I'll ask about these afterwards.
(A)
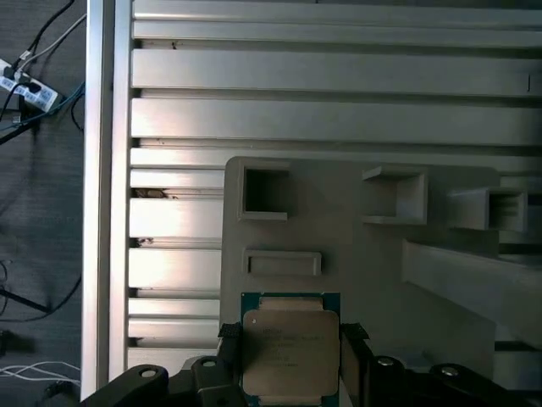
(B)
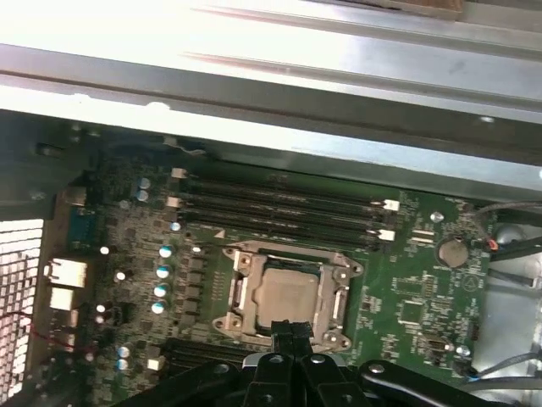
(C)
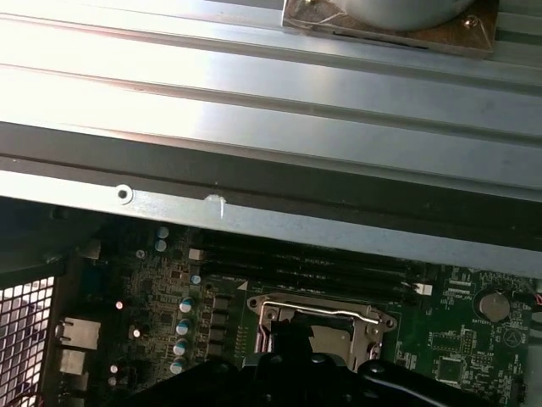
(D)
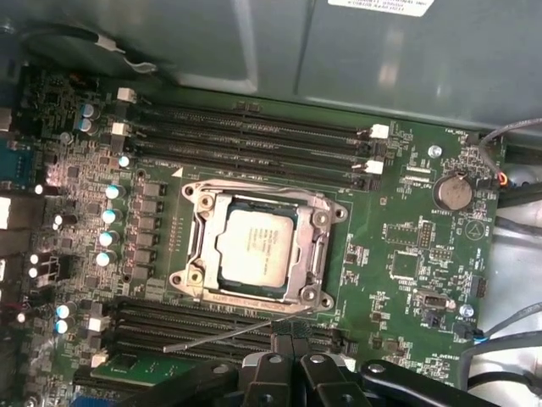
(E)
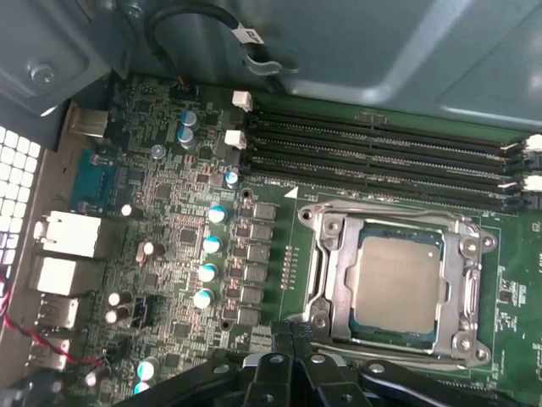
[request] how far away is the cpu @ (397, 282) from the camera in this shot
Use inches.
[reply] 6.4
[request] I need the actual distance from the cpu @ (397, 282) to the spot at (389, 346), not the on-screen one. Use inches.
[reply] 1.2
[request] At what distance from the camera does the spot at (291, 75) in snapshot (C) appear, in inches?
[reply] 10.3
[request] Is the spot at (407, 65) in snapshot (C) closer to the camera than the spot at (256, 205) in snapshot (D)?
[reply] no
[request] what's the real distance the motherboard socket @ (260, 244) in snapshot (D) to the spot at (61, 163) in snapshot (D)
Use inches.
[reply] 5.4
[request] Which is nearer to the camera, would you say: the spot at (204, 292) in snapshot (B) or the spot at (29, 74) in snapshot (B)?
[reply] spot at (29, 74) in snapshot (B)
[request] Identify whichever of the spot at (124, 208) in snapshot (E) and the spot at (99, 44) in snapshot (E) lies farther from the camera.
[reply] spot at (124, 208) in snapshot (E)
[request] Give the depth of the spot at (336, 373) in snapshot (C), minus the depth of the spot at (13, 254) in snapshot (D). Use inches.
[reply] -3.8
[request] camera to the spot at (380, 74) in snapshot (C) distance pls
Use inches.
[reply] 10.3
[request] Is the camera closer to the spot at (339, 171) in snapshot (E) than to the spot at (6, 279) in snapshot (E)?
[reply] no
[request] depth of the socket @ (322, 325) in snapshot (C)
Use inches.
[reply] 8.9
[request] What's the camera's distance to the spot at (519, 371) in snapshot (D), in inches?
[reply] 8.7
